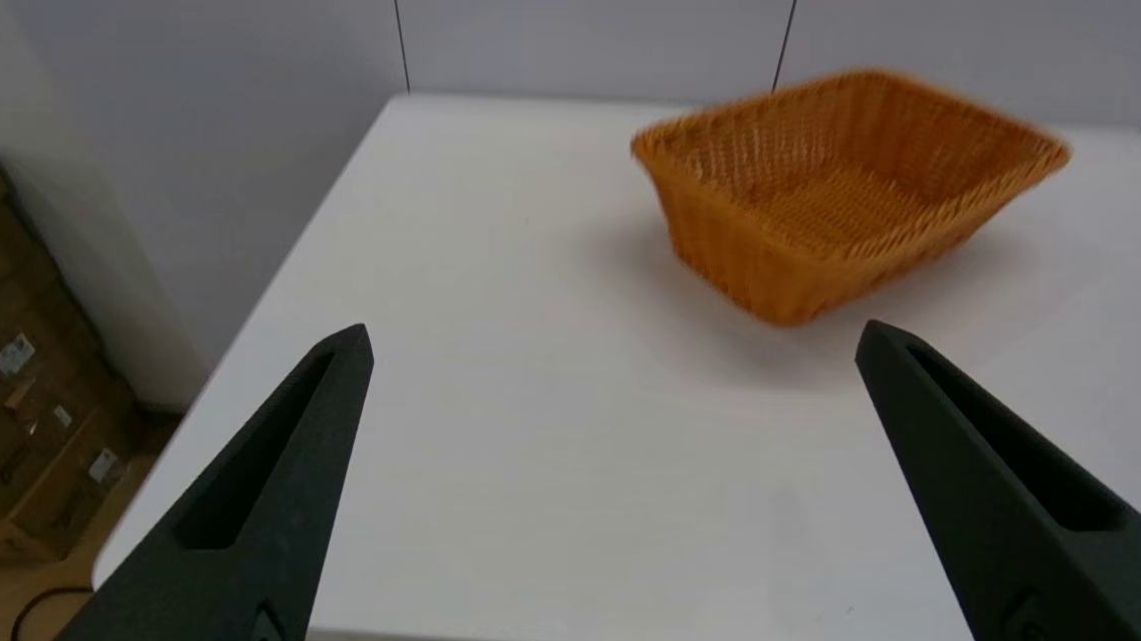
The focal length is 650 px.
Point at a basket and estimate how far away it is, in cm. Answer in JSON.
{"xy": [832, 179], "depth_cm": 59.7}
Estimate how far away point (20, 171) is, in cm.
86.1
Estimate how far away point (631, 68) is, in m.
0.686
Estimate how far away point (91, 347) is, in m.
1.071
